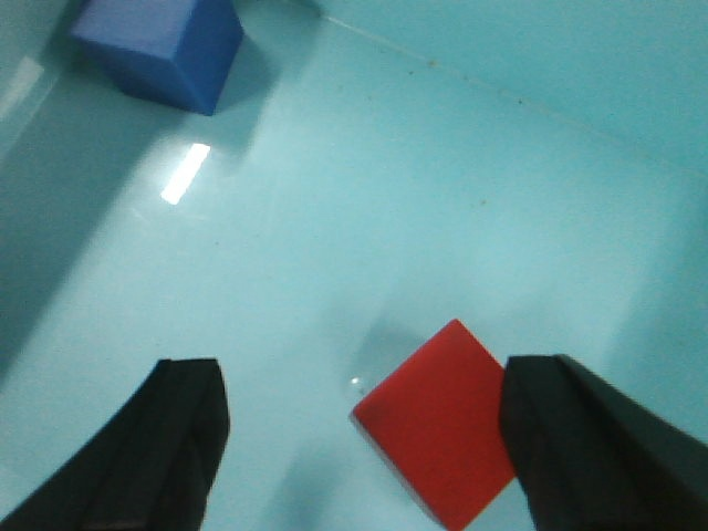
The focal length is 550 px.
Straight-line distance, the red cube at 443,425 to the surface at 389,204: 9 centimetres.
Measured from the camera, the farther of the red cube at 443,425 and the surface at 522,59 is the surface at 522,59.
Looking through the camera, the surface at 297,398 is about 18 centimetres away.
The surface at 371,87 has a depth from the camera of 20 centimetres.
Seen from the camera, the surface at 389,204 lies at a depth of 19 centimetres.
